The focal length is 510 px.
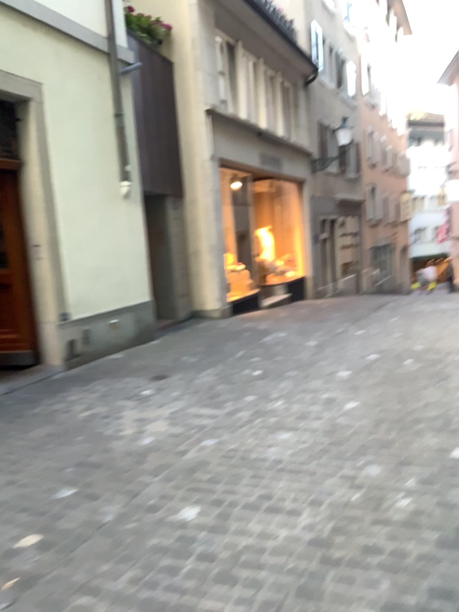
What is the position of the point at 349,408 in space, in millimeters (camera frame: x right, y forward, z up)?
(922, 3914, -837)

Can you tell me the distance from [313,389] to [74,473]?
7.33ft

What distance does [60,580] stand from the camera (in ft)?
6.89

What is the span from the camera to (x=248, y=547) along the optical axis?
7.23 feet

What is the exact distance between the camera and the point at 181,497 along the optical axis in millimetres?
2699

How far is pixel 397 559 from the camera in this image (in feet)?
6.71

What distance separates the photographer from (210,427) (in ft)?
12.1

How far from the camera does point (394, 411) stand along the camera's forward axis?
12.4 ft

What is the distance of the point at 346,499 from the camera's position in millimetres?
2527

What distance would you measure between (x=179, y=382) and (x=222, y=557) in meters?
2.85

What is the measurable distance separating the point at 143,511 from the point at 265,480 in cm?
68

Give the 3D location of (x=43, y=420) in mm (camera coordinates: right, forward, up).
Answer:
(-1427, 3943, -935)

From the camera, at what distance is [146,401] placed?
14.4ft

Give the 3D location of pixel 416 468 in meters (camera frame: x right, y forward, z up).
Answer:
(1.03, 2.81, -0.93)

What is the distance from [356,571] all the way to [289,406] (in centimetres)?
211

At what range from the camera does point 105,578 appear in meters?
2.09
